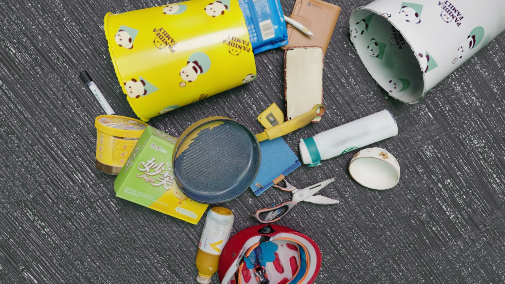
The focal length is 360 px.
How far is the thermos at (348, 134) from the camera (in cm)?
84.8
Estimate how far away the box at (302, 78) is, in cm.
81.2
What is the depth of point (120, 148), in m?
0.784
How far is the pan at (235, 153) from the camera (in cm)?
78.8
